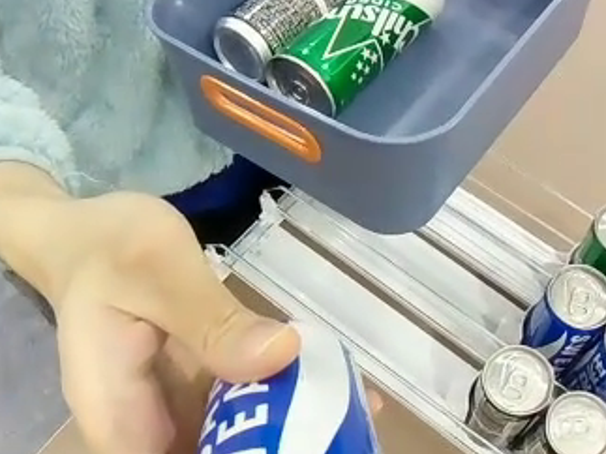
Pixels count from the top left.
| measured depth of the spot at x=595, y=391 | 47.3 cm |
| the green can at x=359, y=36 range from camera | 39.2 cm |
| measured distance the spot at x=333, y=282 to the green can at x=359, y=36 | 29.1 cm |
